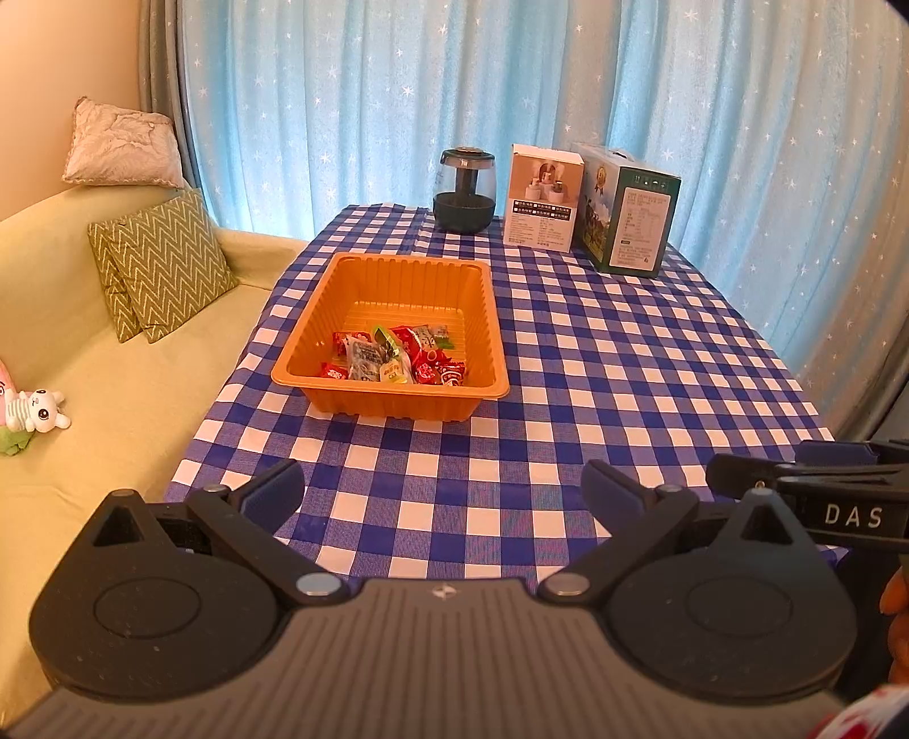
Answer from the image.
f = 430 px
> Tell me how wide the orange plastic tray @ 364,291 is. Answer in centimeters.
21.6 cm
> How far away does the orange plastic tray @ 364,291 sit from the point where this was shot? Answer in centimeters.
58.4 cm
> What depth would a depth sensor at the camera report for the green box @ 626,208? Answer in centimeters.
65.4 cm
